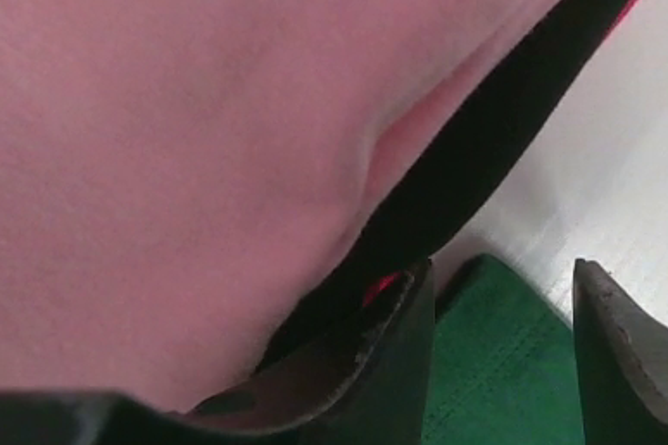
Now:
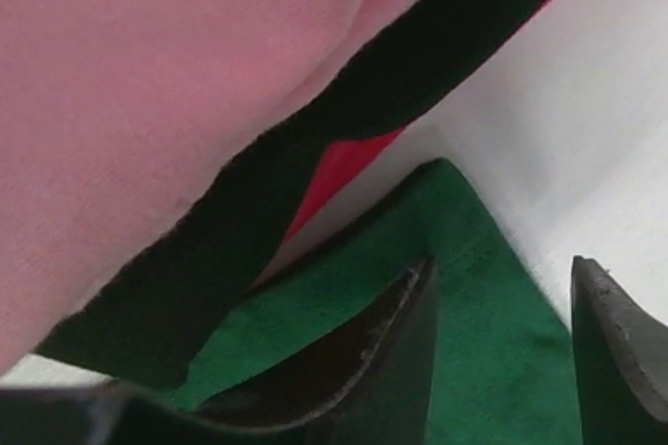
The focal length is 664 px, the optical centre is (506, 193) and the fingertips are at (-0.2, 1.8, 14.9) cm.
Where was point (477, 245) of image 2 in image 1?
[532, 330]
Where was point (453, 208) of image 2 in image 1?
[505, 300]
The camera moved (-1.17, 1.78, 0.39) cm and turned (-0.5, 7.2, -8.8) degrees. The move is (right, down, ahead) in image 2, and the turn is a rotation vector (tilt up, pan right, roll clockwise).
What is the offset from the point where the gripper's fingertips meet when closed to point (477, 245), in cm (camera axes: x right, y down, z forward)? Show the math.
Match in image 1: (532, 330)
Lens distortion: small
Corrected for the turn = (532, 330) rotated by (0.5, -7.2, 8.8) degrees = (428, 321)
Parallax in y = 321 - 245 = 76 px
Pixels from centre = 321 - 193 = 128 px
Depth = (focal length * move down - pixels from centre * move ahead) / parallax = (664 * 1.78 - 128 * 0.39) / 76 = (1181.92 - 49.92) / 76 = 1132 / 76 = 14.9 cm
Right of the camera = (x - centre x) * depth / focal length = (477 - 506) * 14.9 / 664 = -0.7 cm
Down from the camera = (y - centre y) * depth / focal length = (245 - 193) * 14.9 / 664 = 1.2 cm
Offset = (right, down, depth) - fingertips = (-0.7, 1.2, 14.9) - (-0.2, 1.8, 14.9) = (-0.5, -0.6, 0.0) cm
Between the fingers? yes
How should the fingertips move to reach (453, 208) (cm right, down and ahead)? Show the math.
Match in image 1: (505, 300)
Lens distortion: small
Corrected for the turn = (505, 300) rotated by (0.5, -7.2, 8.8) degrees = (405, 287)
Parallax in y = 287 - 208 = 79 px
Pixels from centre = 287 - 193 = 94 px
Depth = (focal length * move down - pixels from centre * move ahead) / parallax = (664 * 1.78 - 94 * 0.39) / 79 = (1181.92 - 36.66) / 79 = 1145.26 / 79 = 14.5 cm
Right of the camera = (x - centre x) * depth / focal length = (453 - 506) * 14.5 / 664 = -1.2 cm
Down from the camera = (y - centre y) * depth / focal length = (208 - 193) * 14.5 / 664 = 0.3 cm
Offset = (right, down, depth) - fingertips = (-1.2, 0.3, 14.5) - (-0.2, 1.8, 14.9) = (-1.0, -1.5, -0.4) cm
Between the fingers? maybe
